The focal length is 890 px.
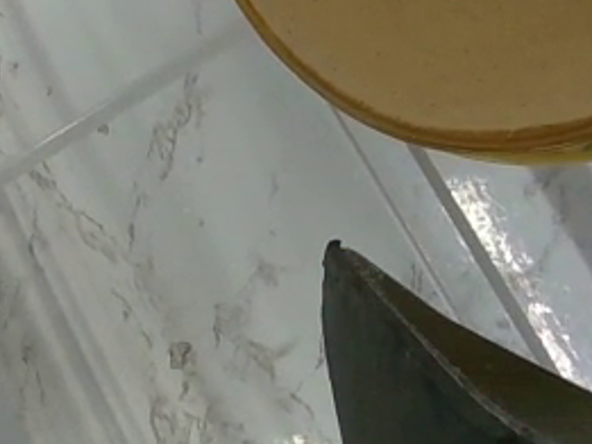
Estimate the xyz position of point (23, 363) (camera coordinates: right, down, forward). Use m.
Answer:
(-0.109, 0.057, 0.351)

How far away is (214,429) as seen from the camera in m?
0.30

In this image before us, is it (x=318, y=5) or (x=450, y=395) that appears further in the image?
(x=318, y=5)

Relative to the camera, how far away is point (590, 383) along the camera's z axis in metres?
0.24

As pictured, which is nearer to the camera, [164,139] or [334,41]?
[334,41]

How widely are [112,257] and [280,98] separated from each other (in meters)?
0.09

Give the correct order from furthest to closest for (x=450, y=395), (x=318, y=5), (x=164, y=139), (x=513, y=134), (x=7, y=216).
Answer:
1. (x=7, y=216)
2. (x=164, y=139)
3. (x=318, y=5)
4. (x=513, y=134)
5. (x=450, y=395)

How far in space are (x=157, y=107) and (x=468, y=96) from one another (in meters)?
0.14

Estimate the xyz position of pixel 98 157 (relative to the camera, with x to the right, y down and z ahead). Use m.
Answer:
(-0.069, -0.022, 0.304)

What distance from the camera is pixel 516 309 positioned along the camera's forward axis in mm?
241

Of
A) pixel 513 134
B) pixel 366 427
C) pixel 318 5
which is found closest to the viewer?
pixel 366 427

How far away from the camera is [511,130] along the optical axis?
0.16 meters

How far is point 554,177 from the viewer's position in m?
0.23

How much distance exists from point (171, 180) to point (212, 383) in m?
0.07

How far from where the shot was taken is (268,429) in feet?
0.96

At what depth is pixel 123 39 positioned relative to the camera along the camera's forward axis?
11.22 inches

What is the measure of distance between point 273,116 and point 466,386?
18.0cm

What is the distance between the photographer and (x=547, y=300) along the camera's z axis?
9.29 inches

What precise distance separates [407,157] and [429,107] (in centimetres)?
8.0

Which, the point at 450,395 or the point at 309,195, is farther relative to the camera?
the point at 309,195

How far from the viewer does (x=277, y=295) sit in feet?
0.91

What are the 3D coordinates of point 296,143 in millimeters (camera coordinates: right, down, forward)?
(0, -23, 262)
